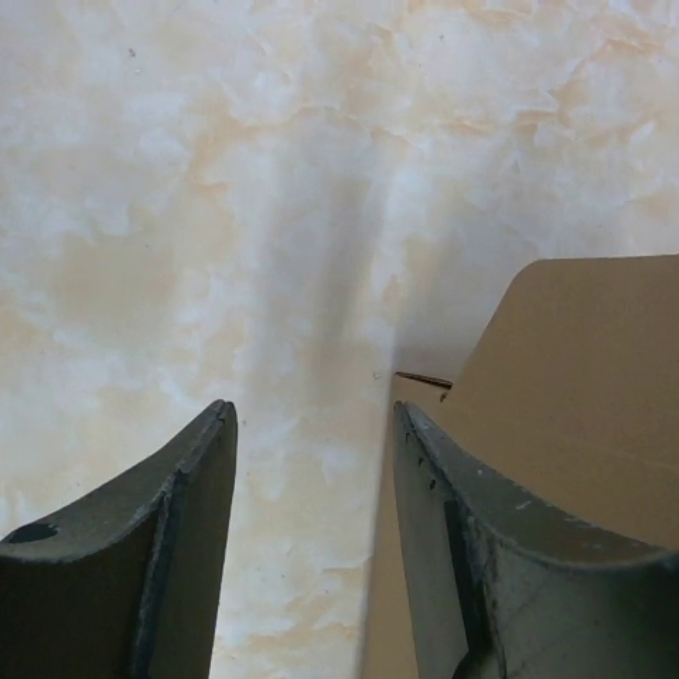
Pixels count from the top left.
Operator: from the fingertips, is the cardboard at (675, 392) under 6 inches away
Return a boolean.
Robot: True
